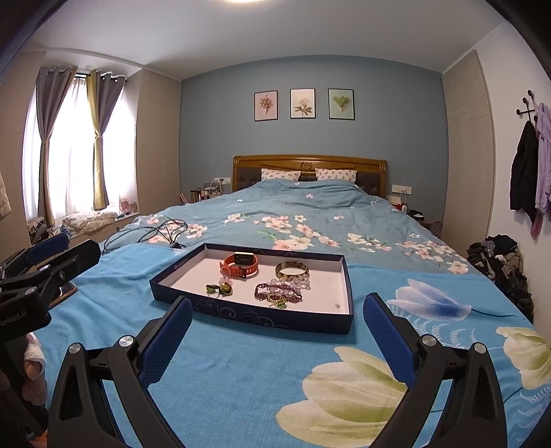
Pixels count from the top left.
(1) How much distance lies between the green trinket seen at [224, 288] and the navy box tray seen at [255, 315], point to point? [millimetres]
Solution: 89 mm
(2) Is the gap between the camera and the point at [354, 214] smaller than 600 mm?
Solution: no
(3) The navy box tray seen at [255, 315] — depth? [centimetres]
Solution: 25.1 cm
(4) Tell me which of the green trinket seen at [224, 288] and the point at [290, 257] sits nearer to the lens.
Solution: the green trinket seen at [224, 288]
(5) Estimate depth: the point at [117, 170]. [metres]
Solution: 1.991 m
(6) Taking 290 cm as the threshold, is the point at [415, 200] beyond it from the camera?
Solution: no
